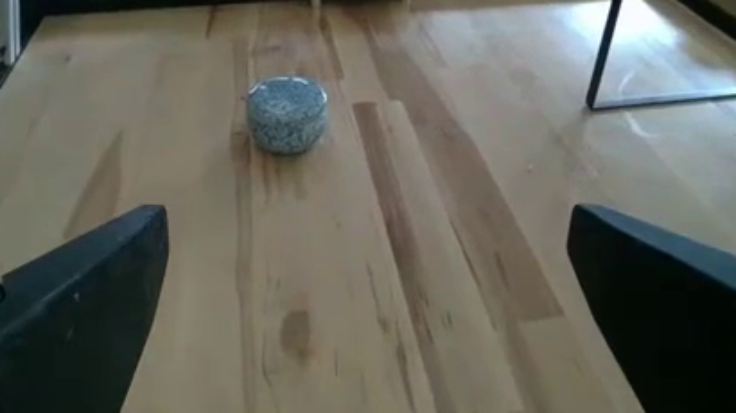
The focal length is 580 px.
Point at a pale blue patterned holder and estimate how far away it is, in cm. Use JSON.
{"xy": [288, 106], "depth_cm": 43.5}
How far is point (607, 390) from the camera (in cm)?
29.2
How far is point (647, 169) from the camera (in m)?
0.43
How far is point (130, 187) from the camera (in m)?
0.42
